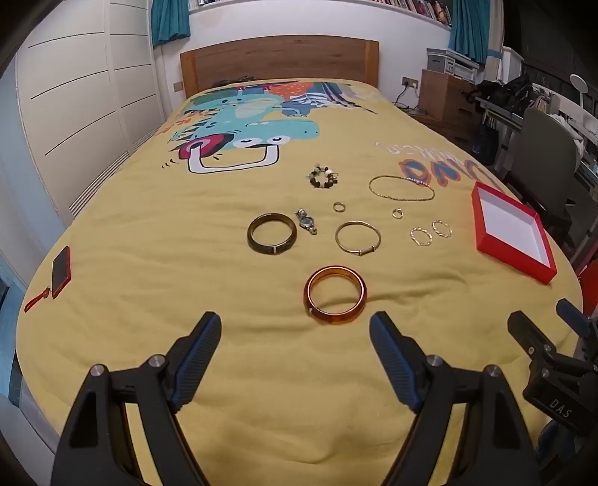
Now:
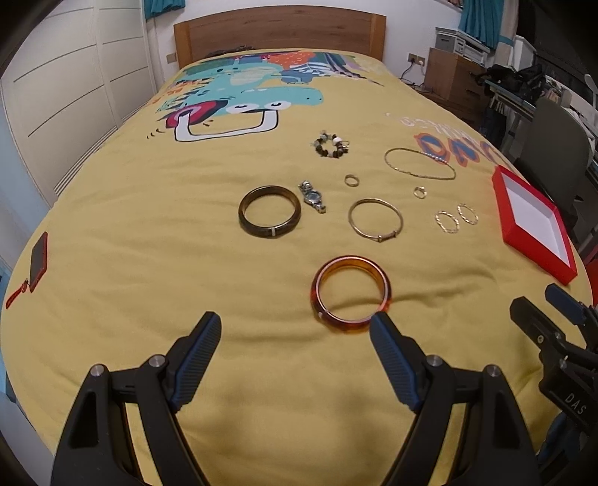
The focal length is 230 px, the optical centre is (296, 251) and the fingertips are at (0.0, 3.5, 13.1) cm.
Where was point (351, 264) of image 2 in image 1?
[336, 272]
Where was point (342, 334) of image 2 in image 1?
[328, 325]
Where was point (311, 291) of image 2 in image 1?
[303, 294]
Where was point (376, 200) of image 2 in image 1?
[359, 222]
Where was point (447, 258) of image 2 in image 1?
[419, 266]
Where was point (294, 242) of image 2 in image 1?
[292, 257]
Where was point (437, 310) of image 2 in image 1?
[408, 307]
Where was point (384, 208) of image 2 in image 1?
[365, 228]
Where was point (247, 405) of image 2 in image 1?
[254, 383]
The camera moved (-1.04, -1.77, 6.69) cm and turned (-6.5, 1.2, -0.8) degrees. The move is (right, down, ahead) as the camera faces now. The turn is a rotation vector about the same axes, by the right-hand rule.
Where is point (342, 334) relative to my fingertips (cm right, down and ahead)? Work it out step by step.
Same point in image 1: (328, 325)
Lens distortion: small
Corrected for the turn = (328, 325) rotated by (6.5, -1.2, 0.8) degrees = (321, 297)
Shift in y = 297 - 334 = -37 px
Pixels from centre = 297 - 251 = 46 px
Depth = (focal length · move down - pixels from centre · move ahead) / shift = (230 · (-1.77) - 46 · 6.69) / (-37) = (-407.1 - 307.74) / (-37) = -714.84 / (-37) = 19.3 cm
Right of the camera ≈ 4.1 cm
Down from the camera ≈ 7.3 cm
From the fingertips = (right, down, depth) - fingertips = (4.1, 7.3, 19.3) - (0.0, 3.5, 13.1) = (4.1, 3.8, 6.2) cm
Between the fingers? no
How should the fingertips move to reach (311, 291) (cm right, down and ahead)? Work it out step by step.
Same point in image 1: (303, 294)
Lens distortion: small
Corrected for the turn = (303, 294) rotated by (6.5, -1.2, 0.8) degrees = (298, 267)
Shift in y = 267 - 291 = -24 px
Pixels from centre = 267 - 251 = 16 px
Depth = (focal length · move down - pixels from centre · move ahead) / shift = (230 · (-1.77) - 16 · 6.69) / (-24) = (-407.1 - 107.04) / (-24) = -514.14 / (-24) = 21.4 cm
Right of the camera = (x - centre x) · depth / focal length = (311 - 296) · 21.4 / 230 = 1.4 cm
Down from the camera = (y - centre y) · depth / focal length = (291 - 251) · 21.4 / 230 = 3.7 cm
From the fingertips = (right, down, depth) - fingertips = (1.4, 3.7, 21.4) - (0.0, 3.5, 13.1) = (1.4, 0.2, 8.3) cm
Between the fingers? no
